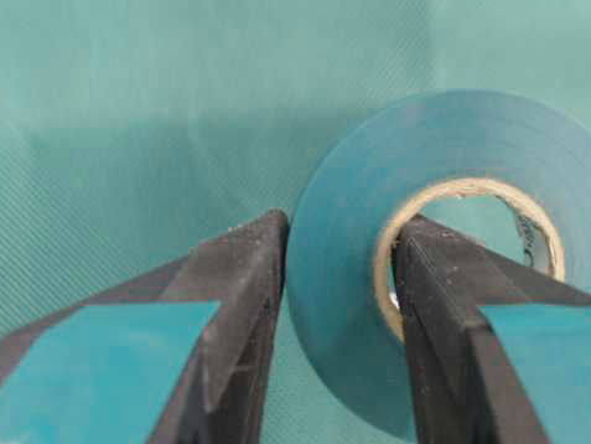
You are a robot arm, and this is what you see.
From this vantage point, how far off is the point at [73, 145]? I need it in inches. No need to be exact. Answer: 8 in.
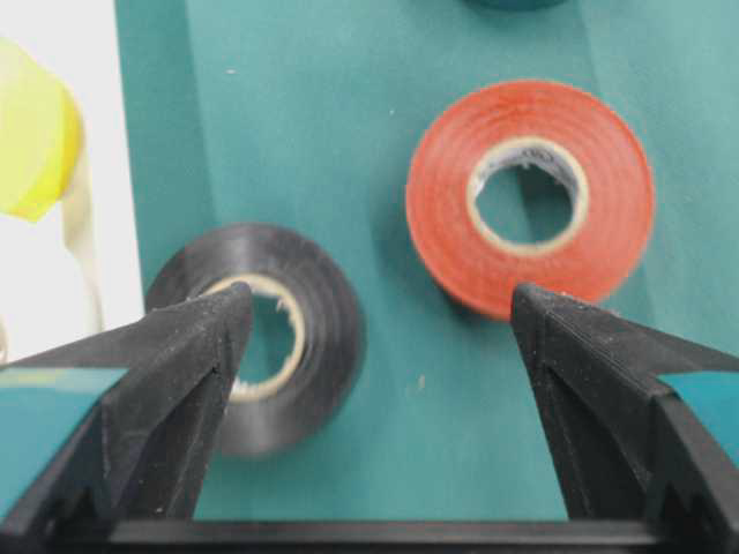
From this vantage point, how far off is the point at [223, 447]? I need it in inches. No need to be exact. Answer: 9 in.
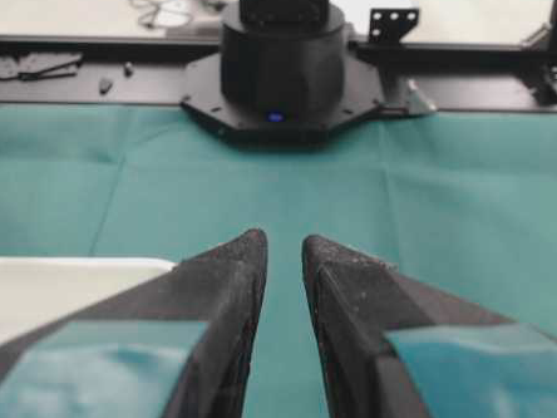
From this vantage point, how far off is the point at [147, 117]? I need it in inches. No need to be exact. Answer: 33 in.
